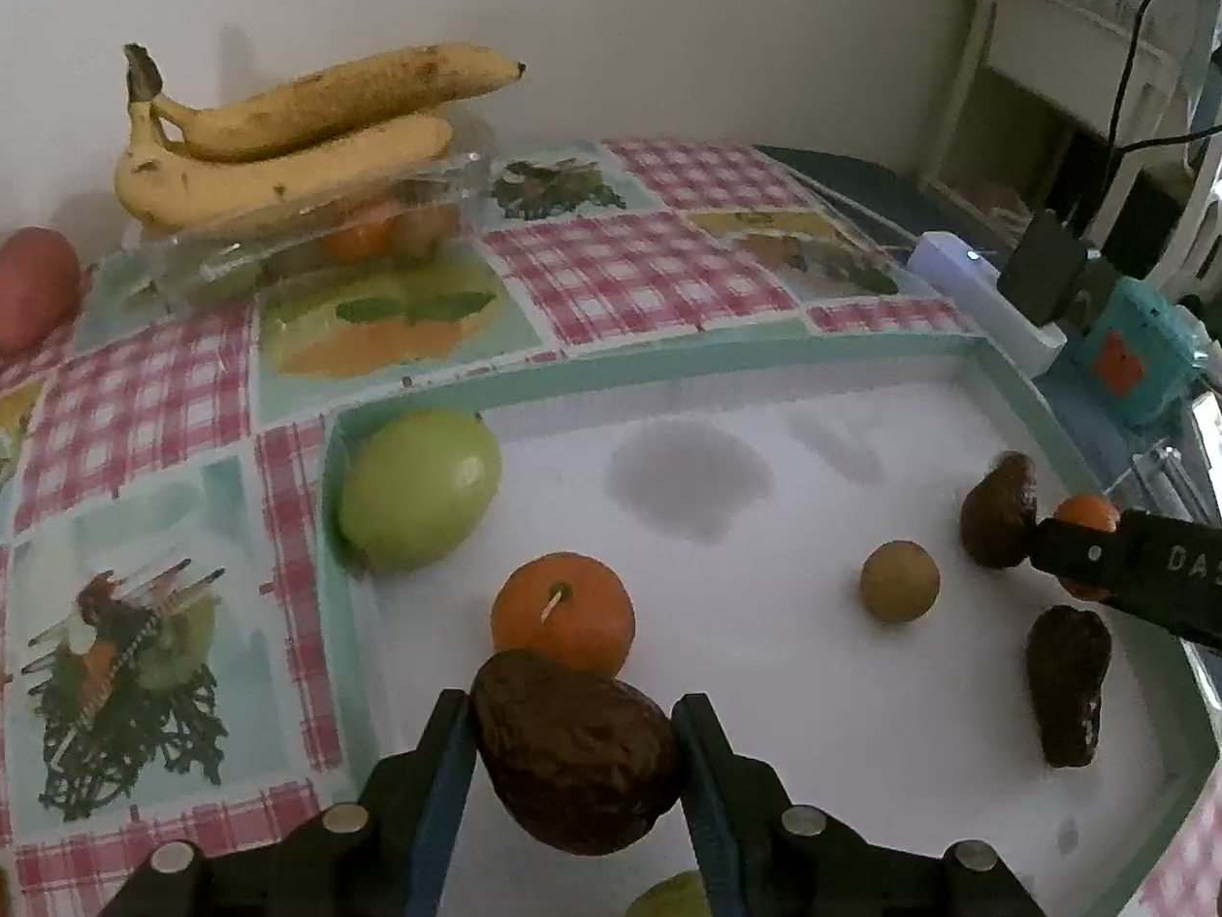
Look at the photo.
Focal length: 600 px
> To be at the dark wrinkled avocado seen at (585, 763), must the white tray seen at (827, 447) go farther from the camera or closer to it?
Closer.
> Toward the large green fruit seen at (418, 486): does the dark wrinkled avocado go closer to the camera or farther from the camera?
Farther.
> Relative to the photo, should the dark wrinkled avocado be pushed down or up so it arrives at the white tray seen at (827, 447)?
Up.
> Is the large green fruit seen at (418, 486) narrow enough to fit between gripper fingers opened all the way to 10 cm? (Y/N)
Y.
> The dark wrinkled avocado doesn't move. Which way, right or left, does the white tray seen at (827, 447) need to travel in the image to reach it?
Left.
> With respect to the large green fruit seen at (418, 486), is the white tray seen at (827, 447) on the right or the left as seen in the photo?
Right.
> Which is it in the photo: is the dark wrinkled avocado up or down from the large green fruit seen at (418, 486)?
Down.
